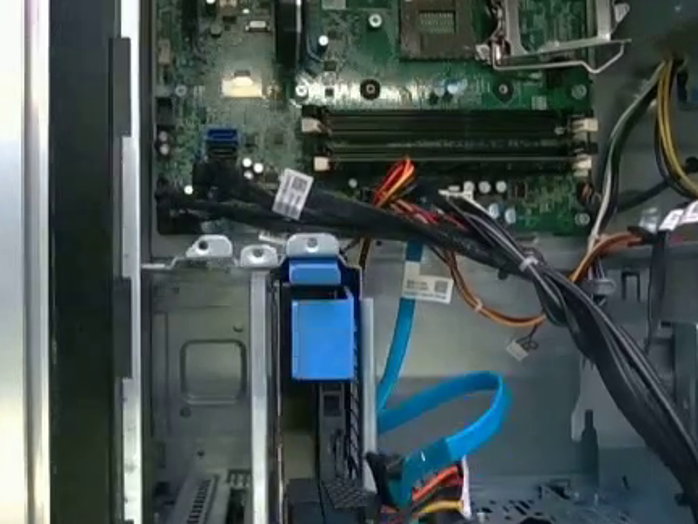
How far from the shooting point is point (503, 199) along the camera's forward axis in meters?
0.367

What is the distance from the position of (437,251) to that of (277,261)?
127 mm

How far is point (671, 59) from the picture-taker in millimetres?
370

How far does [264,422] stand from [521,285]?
21.6cm

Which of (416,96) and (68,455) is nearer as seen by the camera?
(68,455)

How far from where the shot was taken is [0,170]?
0.352m

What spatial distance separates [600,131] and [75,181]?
1.004 feet

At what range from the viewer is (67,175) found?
0.617ft

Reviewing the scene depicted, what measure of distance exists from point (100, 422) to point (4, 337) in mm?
203

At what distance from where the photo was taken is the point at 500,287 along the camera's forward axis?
1.252 ft

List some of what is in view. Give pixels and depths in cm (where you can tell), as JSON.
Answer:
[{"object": "cage walls", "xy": [202, 367], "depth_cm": 36.0}, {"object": "blue flat wire", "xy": [477, 429]}]

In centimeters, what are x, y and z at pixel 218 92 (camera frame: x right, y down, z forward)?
(-7.2, -9.4, 35.1)

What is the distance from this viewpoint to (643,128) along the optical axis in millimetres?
388

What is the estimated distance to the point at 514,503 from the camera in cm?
36.8

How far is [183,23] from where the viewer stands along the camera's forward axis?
348mm

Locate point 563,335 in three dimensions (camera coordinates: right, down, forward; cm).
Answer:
(12.3, 4.3, 38.8)

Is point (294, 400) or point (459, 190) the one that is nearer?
point (294, 400)

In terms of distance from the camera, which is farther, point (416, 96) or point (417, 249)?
point (416, 96)
